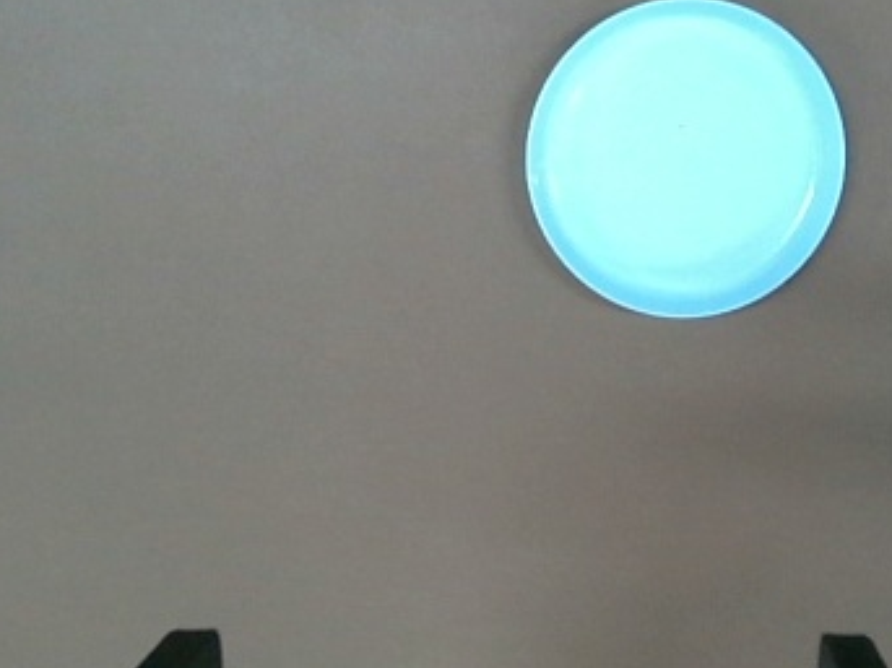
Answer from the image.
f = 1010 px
Operator: Before the grasp: does the blue plate at (687, 141) fit within a 0.1m grip aperture?
Robot: no
Operator: How far away does the blue plate at (687, 141) sit from the point where this was shot?
Robot: 0.599m
